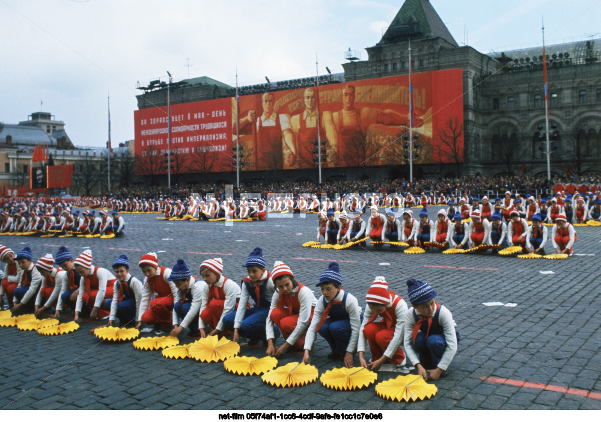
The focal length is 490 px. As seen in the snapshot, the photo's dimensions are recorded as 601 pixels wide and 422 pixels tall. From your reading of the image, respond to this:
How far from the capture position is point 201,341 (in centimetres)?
632

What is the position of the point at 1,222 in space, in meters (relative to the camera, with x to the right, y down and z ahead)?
(-16.89, 0.63, 27.75)

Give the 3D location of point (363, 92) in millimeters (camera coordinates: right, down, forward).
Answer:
(7613, -14180, 59000)

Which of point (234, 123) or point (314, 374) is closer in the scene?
point (314, 374)

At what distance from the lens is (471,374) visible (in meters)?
5.19

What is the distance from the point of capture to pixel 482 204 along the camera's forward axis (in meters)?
19.2

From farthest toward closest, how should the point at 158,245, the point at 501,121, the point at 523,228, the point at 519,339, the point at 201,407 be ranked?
the point at 501,121 > the point at 158,245 > the point at 523,228 > the point at 519,339 > the point at 201,407

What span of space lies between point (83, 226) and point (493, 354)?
21.9 meters

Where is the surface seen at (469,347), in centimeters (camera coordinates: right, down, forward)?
(207, 168, 604)

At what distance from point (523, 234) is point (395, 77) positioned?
4662 cm

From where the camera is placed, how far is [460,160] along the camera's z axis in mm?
54344

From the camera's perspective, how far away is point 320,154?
44312 millimetres

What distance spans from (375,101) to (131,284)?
53938mm

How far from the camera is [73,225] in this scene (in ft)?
81.5

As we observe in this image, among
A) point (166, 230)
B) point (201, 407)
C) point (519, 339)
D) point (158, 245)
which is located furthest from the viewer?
point (166, 230)

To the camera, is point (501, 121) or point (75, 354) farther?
point (501, 121)

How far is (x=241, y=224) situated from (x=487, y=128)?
4626 centimetres

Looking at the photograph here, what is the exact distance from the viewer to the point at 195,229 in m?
24.7

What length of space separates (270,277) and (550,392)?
343cm

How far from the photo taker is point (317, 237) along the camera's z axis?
19500mm

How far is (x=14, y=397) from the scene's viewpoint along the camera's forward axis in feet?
16.3

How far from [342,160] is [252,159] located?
43.3ft
